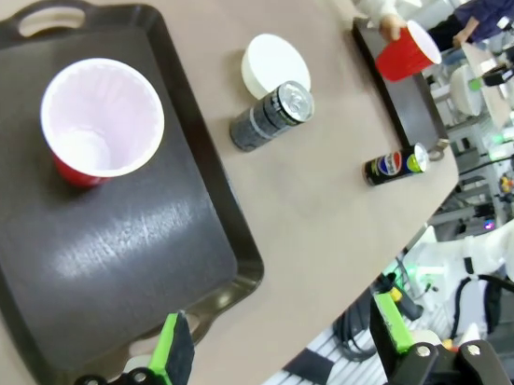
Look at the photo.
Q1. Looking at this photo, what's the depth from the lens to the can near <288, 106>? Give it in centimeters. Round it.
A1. approximately 36 centimeters

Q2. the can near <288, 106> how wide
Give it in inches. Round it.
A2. approximately 2 inches

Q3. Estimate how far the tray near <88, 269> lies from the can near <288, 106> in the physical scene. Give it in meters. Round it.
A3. approximately 0.27 meters

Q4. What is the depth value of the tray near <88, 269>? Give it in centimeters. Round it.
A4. approximately 29 centimeters

